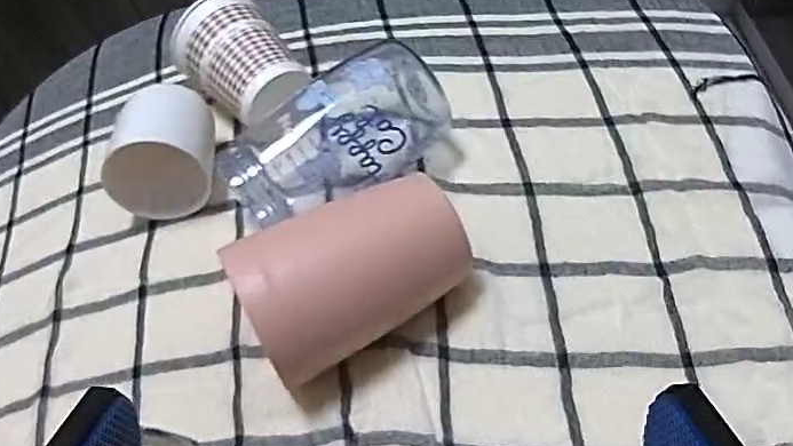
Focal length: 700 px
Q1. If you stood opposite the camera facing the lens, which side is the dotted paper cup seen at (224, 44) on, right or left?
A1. Right

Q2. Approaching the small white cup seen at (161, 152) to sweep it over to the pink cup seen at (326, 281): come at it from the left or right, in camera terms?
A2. Left

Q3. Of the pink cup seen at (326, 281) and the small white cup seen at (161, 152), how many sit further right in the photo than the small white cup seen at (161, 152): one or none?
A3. One

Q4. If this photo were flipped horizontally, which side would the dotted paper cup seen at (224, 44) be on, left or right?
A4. Right

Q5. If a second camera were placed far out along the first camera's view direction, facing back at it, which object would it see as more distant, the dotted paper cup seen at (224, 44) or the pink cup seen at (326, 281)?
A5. The pink cup

